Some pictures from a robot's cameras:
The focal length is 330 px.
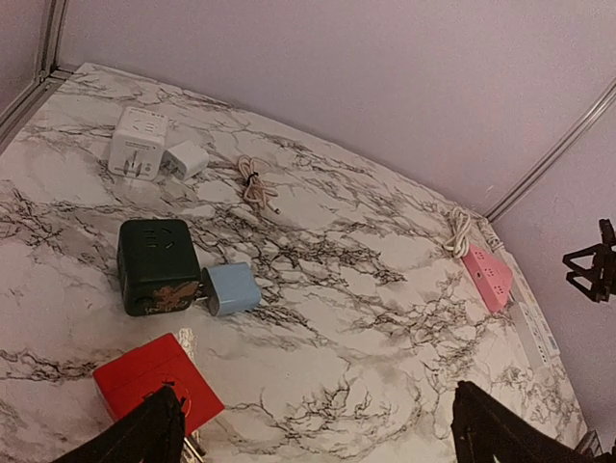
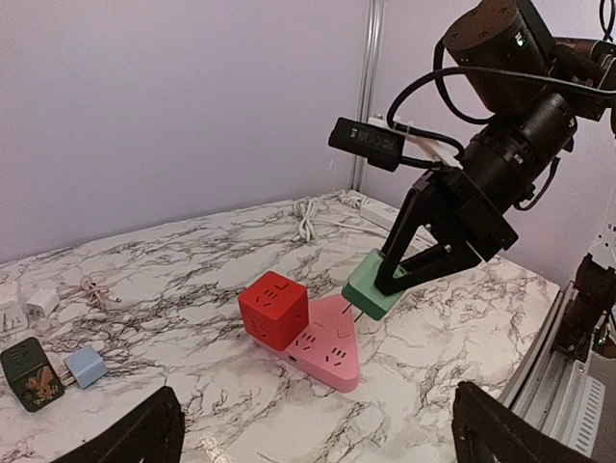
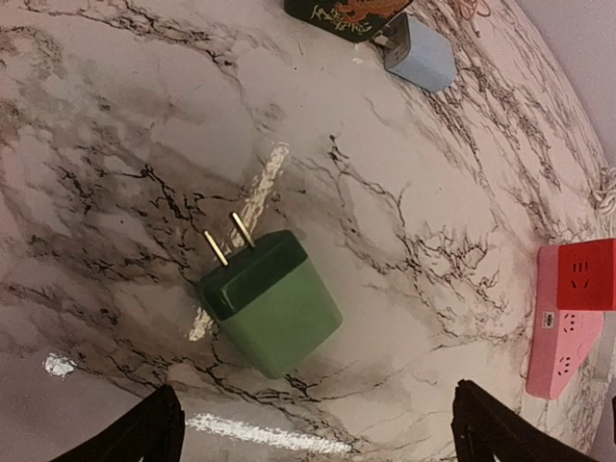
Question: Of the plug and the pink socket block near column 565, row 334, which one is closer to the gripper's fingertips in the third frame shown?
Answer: the plug

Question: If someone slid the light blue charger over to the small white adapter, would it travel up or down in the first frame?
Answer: up

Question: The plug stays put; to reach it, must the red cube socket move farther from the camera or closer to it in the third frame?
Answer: closer

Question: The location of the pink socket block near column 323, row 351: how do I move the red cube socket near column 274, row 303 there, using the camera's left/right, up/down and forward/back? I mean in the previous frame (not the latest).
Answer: right: 5.4 cm / down: 6.0 cm / forward: 1.3 cm

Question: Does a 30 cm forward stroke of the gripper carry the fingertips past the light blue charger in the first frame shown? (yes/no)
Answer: yes

